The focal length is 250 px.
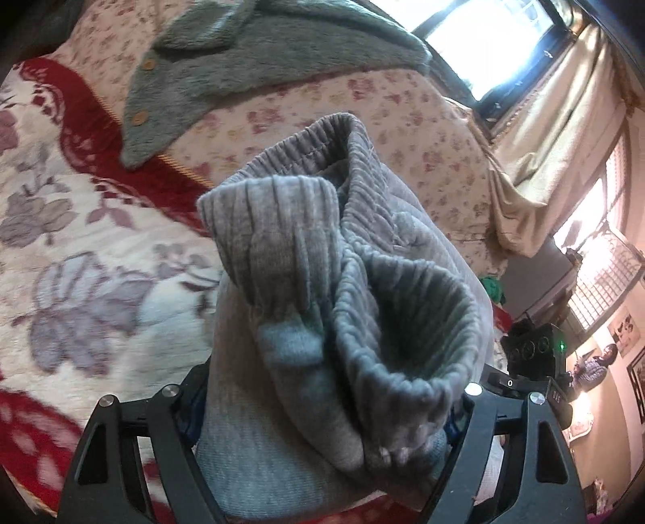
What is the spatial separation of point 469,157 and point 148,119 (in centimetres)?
77.4

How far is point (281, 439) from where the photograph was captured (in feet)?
0.21

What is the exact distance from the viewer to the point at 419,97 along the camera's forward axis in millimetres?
460

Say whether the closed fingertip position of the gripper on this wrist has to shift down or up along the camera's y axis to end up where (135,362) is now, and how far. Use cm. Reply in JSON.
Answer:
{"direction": "down", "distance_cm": 3.7}

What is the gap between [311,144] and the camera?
0.346ft

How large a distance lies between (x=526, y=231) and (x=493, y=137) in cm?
46.7

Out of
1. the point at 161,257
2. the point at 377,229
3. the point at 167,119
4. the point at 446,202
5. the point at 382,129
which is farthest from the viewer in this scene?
the point at 446,202

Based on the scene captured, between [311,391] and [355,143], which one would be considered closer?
[311,391]

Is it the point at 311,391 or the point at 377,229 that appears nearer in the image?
the point at 311,391

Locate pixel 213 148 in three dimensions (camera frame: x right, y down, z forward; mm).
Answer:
(-190, -214, 367)

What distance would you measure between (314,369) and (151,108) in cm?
47.1

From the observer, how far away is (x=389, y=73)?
1.365 feet

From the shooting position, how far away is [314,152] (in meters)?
0.11

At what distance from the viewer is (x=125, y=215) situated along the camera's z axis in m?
0.25

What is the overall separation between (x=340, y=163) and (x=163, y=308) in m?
0.20

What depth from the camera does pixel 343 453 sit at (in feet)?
0.20

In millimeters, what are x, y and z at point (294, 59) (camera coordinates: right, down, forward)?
(-50, -395, 335)

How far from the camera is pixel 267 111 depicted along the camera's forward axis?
39.1 cm

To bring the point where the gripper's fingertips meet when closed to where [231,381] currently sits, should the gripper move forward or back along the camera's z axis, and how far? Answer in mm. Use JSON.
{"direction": "back", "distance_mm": 60}

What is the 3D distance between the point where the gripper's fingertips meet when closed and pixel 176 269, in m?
0.20

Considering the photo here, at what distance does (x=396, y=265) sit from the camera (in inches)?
3.03

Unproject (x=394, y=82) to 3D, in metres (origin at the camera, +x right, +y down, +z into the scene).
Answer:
(0.168, -0.434, 0.428)

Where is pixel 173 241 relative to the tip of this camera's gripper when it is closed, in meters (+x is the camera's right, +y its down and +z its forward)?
(-0.189, -0.073, 0.144)

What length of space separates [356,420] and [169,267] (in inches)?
10.09

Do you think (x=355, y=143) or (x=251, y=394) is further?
(x=355, y=143)

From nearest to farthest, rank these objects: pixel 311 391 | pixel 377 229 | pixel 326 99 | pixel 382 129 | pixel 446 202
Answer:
pixel 311 391, pixel 377 229, pixel 326 99, pixel 382 129, pixel 446 202

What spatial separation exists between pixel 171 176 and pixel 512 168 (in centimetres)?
112.6
